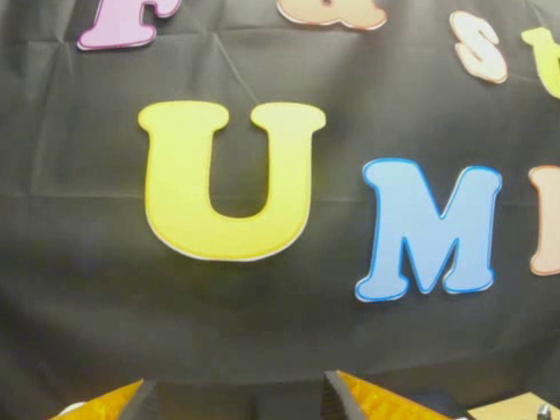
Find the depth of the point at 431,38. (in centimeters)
Roughly 76 centimeters from the viewpoint.
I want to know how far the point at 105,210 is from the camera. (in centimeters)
Its depth is about 63 centimeters.
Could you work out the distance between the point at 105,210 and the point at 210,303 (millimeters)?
approx 282 millimeters
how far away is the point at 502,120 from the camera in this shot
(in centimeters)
Its depth is about 77 centimeters.
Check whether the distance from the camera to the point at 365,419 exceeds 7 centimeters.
Yes.
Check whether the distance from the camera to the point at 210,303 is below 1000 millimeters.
Yes.
